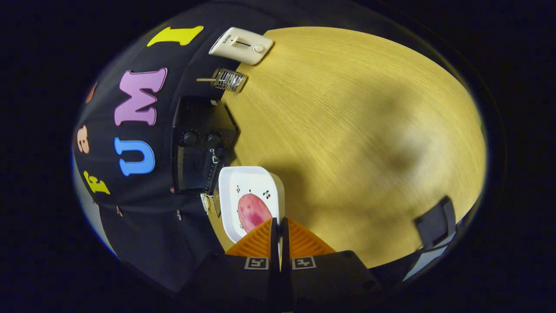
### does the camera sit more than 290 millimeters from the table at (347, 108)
no

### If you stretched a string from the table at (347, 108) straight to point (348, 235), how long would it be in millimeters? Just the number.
239

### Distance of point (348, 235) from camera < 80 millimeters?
no

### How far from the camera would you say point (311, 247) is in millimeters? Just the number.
90

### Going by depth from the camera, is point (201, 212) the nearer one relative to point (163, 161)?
no

